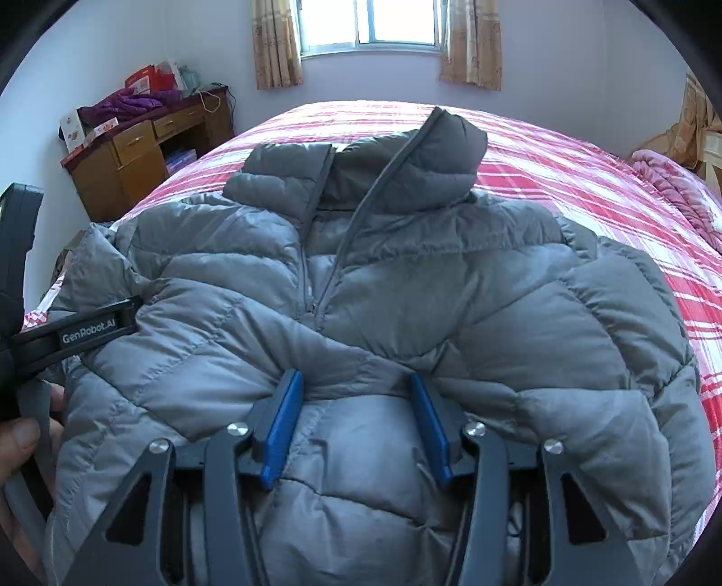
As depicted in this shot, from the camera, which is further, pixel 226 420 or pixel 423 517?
pixel 226 420

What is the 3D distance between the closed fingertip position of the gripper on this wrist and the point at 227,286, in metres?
0.087

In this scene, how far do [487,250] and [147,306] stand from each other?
0.693ft

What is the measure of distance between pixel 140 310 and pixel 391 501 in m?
0.164

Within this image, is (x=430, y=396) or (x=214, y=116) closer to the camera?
(x=430, y=396)

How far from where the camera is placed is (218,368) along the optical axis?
0.356ft

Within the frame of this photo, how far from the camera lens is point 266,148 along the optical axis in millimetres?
217

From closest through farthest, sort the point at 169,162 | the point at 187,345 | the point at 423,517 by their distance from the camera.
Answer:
1. the point at 423,517
2. the point at 187,345
3. the point at 169,162

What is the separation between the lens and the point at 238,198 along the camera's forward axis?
204 mm

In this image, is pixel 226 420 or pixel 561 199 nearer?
pixel 226 420

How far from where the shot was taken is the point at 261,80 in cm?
132.9

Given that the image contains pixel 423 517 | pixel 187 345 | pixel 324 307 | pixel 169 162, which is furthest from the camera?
pixel 169 162

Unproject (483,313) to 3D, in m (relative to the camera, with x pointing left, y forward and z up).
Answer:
(-0.062, 0.120, -0.003)

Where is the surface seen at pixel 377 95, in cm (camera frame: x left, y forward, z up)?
(-17.2, 142.0, 139.5)

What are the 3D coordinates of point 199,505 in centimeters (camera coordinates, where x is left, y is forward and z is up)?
(4.4, 5.5, -5.7)

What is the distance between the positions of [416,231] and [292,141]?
1.173 ft

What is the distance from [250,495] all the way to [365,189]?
19.3 cm

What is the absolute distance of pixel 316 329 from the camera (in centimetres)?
13.2

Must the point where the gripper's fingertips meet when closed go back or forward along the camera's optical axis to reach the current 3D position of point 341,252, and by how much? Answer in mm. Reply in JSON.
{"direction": "forward", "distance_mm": 42}

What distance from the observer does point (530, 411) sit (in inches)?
3.49

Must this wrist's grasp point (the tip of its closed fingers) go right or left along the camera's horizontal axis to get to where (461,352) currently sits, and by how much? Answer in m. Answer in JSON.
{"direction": "right", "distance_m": 0.049}

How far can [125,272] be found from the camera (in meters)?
0.154

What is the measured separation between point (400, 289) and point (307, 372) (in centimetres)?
6.2

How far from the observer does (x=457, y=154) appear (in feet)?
0.474

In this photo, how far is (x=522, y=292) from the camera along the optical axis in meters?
0.124

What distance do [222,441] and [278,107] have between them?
7.038 feet

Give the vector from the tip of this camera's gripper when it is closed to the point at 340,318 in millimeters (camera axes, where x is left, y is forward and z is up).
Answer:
(7, 3, 32)
